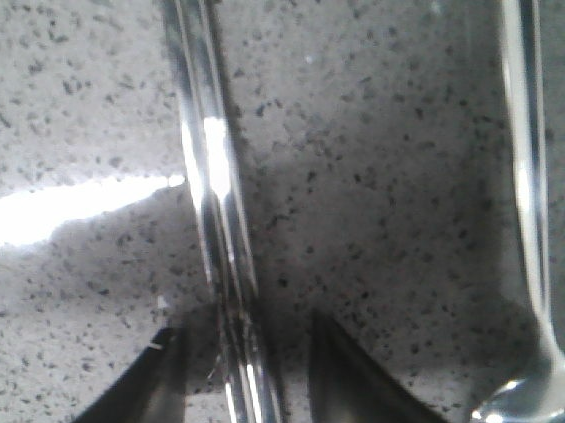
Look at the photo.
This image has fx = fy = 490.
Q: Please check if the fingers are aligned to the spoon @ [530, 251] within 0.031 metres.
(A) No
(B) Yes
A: (A) No
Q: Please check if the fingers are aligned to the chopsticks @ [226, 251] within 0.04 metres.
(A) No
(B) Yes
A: (B) Yes
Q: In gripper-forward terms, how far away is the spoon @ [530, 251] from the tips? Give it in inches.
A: 0.4 inches
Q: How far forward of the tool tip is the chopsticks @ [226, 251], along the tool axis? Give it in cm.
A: 0.9 centimetres
